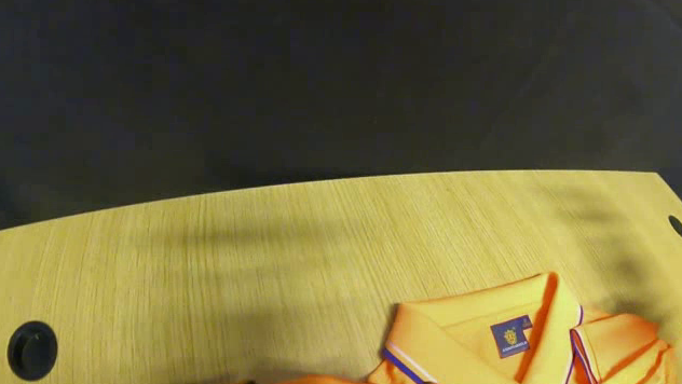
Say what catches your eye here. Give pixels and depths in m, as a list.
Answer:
- shirt (601,374): 0.192 m
- bench (169,288): 0.250 m

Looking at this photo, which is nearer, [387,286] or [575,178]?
[387,286]

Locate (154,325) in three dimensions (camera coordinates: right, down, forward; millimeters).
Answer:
(-148, 112, 224)

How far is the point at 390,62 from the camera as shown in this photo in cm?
24.0

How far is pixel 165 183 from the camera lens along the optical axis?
291 millimetres

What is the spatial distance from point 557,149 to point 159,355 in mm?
488

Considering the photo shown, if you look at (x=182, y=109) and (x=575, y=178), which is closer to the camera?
(x=182, y=109)

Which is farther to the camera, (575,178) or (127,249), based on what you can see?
(575,178)

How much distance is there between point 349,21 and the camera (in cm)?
20.5

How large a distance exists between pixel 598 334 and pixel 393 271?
20.8 centimetres

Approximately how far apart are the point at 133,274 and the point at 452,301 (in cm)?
27.5

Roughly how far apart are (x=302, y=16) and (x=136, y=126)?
0.492 ft

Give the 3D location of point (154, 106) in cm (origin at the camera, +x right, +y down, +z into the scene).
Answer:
(-13.3, -7.7, 22.0)

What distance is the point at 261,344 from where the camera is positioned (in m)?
0.222

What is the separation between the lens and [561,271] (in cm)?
29.0

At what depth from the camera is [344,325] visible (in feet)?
0.781

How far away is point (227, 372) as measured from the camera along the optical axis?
202mm

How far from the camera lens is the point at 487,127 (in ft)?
1.051
